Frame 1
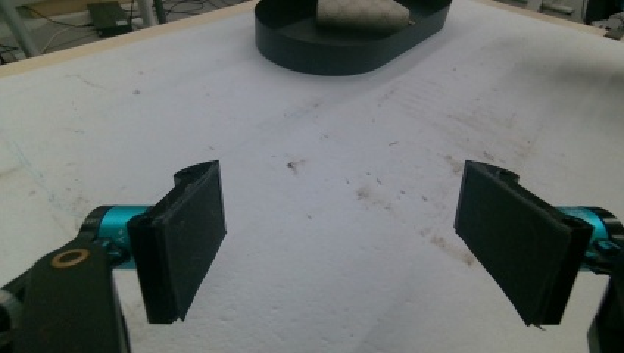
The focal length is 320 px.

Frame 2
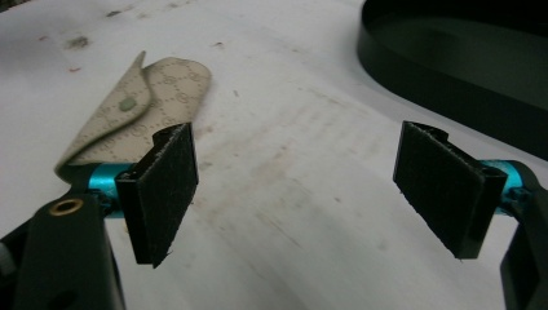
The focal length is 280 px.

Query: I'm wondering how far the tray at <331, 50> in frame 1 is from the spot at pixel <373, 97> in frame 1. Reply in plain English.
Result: The estimated distance from the tray at <331, 50> in frame 1 to the spot at pixel <373, 97> in frame 1 is 57 mm.
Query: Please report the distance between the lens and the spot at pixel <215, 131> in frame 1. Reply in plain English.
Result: The z-distance from the camera to the spot at pixel <215, 131> in frame 1 is 236 mm.
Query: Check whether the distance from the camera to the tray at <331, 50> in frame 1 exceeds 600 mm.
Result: Nope
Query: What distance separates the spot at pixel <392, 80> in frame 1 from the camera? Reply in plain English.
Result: From the lens, the spot at pixel <392, 80> in frame 1 is about 309 mm away.
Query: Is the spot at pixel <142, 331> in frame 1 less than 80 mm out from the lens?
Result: Nope
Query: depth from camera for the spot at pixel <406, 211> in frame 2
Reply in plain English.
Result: The spot at pixel <406, 211> in frame 2 has a depth from the camera of 145 mm.
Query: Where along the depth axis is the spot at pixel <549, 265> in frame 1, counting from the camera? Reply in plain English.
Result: The z-distance from the camera to the spot at pixel <549, 265> in frame 1 is 70 mm.
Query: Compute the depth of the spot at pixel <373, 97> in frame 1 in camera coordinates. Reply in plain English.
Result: Seen from the camera, the spot at pixel <373, 97> in frame 1 lies at a depth of 283 mm.
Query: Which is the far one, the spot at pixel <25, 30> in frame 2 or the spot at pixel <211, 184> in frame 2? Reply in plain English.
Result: Comparing the spot at pixel <25, 30> in frame 2 with the spot at pixel <211, 184> in frame 2, the object at greater depth is the spot at pixel <25, 30> in frame 2.
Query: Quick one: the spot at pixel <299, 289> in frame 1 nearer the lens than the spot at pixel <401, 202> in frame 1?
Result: Yep
